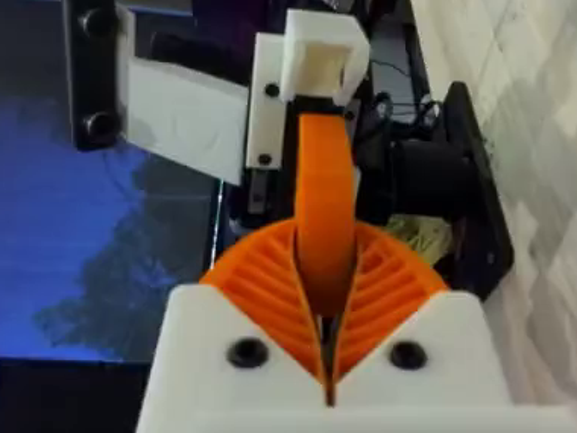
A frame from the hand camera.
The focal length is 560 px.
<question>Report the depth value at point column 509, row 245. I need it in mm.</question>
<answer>393</answer>
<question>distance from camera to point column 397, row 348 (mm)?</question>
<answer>142</answer>
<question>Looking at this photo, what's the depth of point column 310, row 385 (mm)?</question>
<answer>131</answer>
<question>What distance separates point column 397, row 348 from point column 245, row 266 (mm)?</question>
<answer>55</answer>
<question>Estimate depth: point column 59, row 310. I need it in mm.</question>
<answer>2428</answer>
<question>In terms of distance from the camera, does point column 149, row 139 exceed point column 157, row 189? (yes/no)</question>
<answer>No.</answer>
